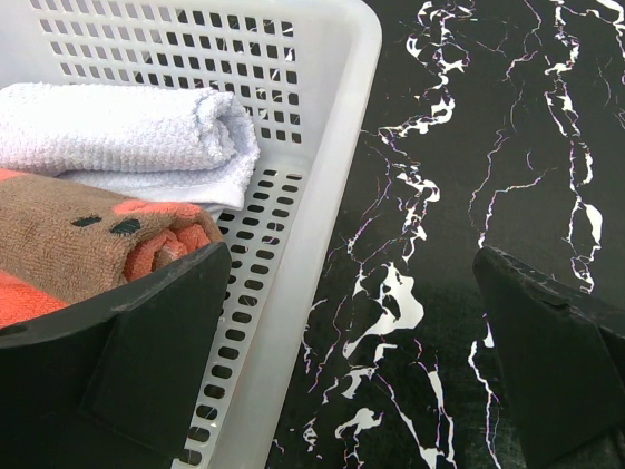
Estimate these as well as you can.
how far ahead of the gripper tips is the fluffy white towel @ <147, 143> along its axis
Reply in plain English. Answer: 3.7 in or so.
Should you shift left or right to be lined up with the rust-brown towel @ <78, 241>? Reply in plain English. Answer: I'm going with left.
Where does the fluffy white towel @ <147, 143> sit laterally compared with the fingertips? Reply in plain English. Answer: From here, 4.4 in left.
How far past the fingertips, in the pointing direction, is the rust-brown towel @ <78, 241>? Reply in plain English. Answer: 0.8 in ahead.
